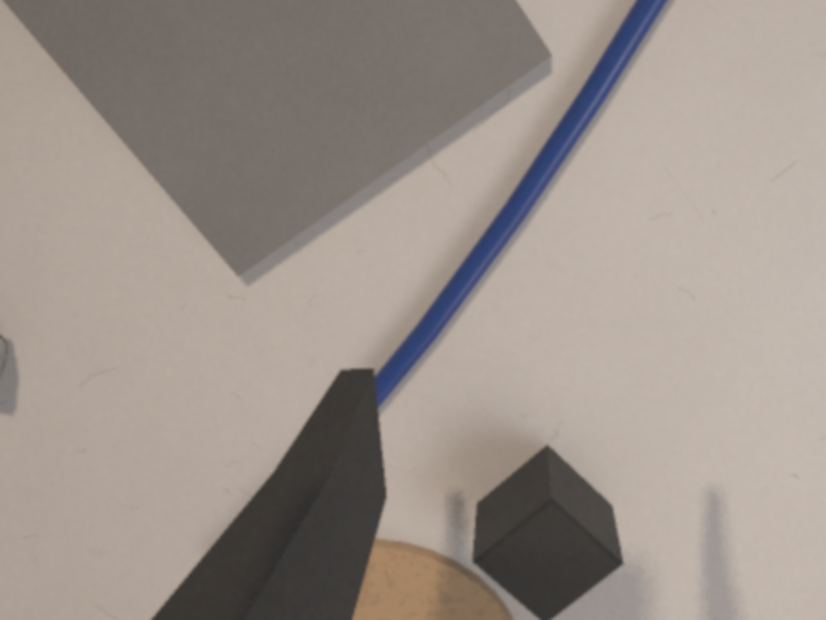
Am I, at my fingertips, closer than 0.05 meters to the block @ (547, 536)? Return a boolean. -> False
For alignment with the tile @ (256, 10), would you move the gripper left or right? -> Left
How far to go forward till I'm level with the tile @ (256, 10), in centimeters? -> 10.1 centimeters
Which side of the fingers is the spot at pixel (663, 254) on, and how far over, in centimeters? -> Right 2.3 centimeters
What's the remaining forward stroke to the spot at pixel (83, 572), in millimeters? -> 99 millimeters
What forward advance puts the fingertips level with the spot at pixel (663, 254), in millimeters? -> 107 millimeters
